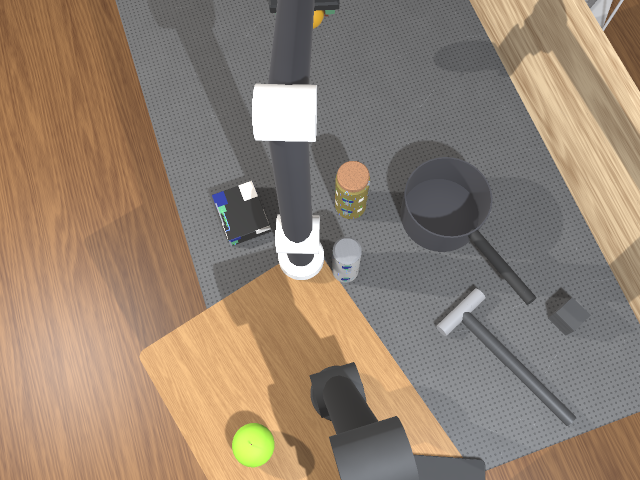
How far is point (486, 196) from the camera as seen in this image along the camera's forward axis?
123.2 centimetres

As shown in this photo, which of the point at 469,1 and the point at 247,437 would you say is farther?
the point at 469,1

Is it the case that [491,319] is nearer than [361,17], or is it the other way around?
[491,319]

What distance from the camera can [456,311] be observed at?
120.3cm

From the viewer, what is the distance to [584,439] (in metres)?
1.961

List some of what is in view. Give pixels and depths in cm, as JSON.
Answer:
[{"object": "jar", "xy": [352, 189], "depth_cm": 115.4}, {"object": "can", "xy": [346, 259], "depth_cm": 112.5}]

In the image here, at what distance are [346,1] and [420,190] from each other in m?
0.513

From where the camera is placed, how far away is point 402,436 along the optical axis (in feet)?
2.245

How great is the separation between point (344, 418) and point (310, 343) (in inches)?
15.81

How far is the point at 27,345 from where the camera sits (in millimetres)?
2079

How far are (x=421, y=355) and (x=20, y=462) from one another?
1.449 metres

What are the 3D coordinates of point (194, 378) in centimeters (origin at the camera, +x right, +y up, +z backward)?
(-24.0, -26.5, -119.1)

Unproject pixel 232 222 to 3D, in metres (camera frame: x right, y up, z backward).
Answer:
(-0.177, 0.035, -1.258)

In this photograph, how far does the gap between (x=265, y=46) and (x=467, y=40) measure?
18.38 inches

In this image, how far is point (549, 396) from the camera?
1.149 metres

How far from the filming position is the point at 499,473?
193.2 centimetres

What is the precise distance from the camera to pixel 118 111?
2368 mm

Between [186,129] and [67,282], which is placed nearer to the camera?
[186,129]
